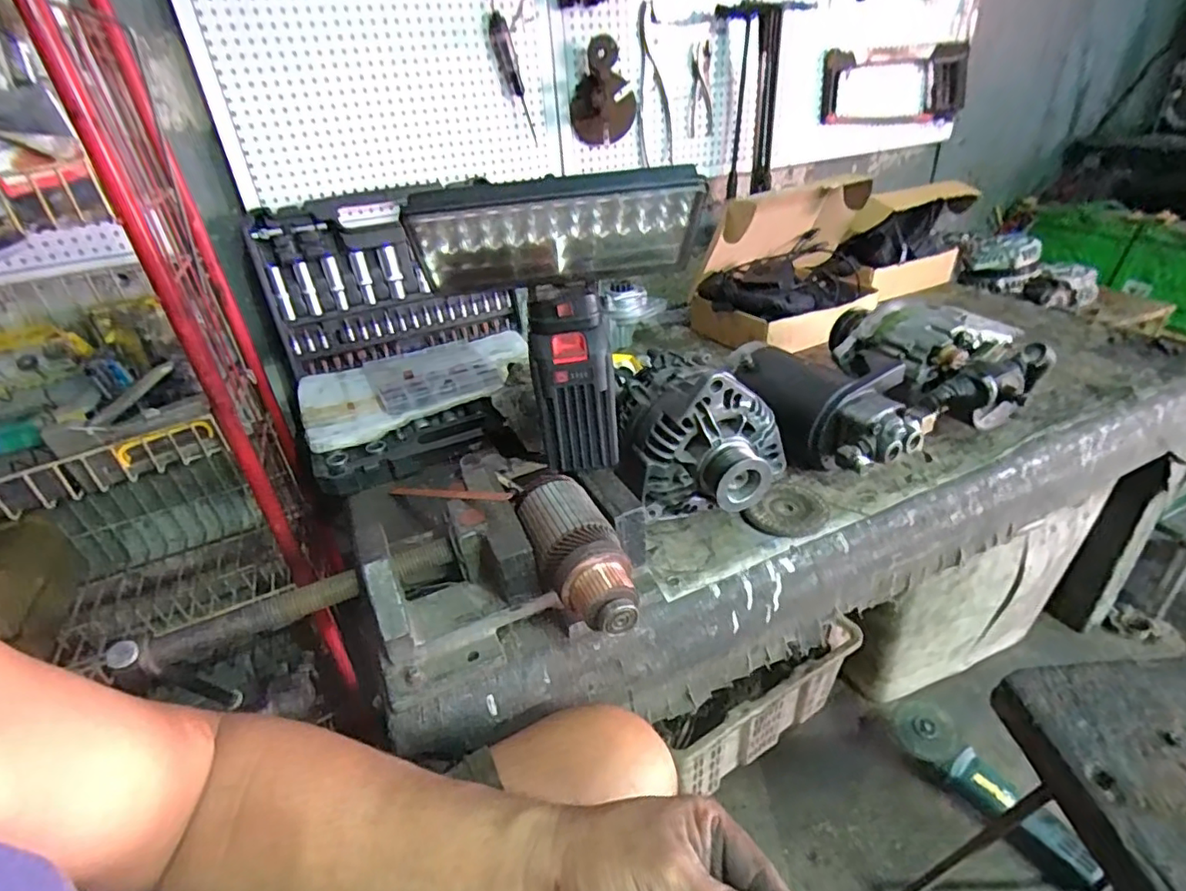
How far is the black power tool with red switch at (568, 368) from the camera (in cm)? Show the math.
Edge pixels: (561, 289), (584, 471)
Actual span ≈ 17.4 cm
Span in the image = √((584 - 561)² + (471 - 289)²) = 183 px
Focal length ≈ 590 px
Depth = focal length × actual span / span in the image = 590 × 17.4 / 183 = 56.1 cm
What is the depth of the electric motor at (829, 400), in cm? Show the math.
Edge pixels: (739, 350), (919, 450)
Actual span ≈ 25.8 cm
Span in the image = √((919 - 739)² + (450 - 350)²) = 206 px
Depth = focal length × actual span / span in the image = 590 × 25.8 / 206 = 73.9 cm
